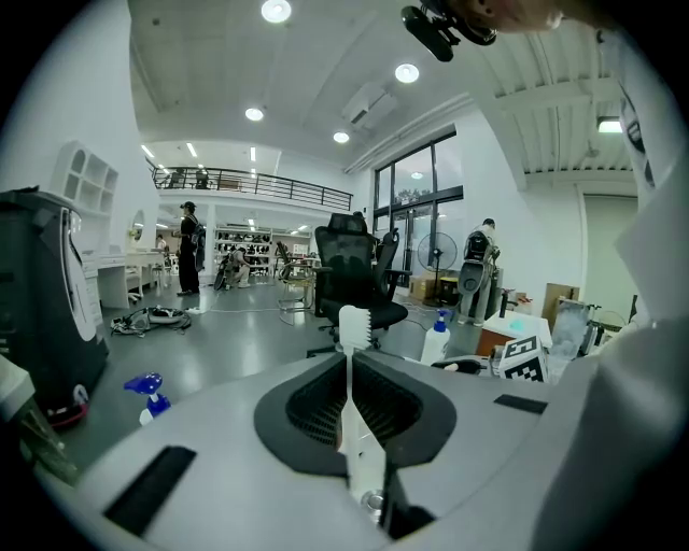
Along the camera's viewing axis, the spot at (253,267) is 535 centimetres out.
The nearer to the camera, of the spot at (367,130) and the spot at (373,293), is the spot at (373,293).
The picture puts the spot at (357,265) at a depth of 132 centimetres.
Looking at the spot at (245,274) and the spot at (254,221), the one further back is the spot at (254,221).
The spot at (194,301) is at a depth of 194 centimetres.
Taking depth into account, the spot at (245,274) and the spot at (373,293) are 316 centimetres apart.
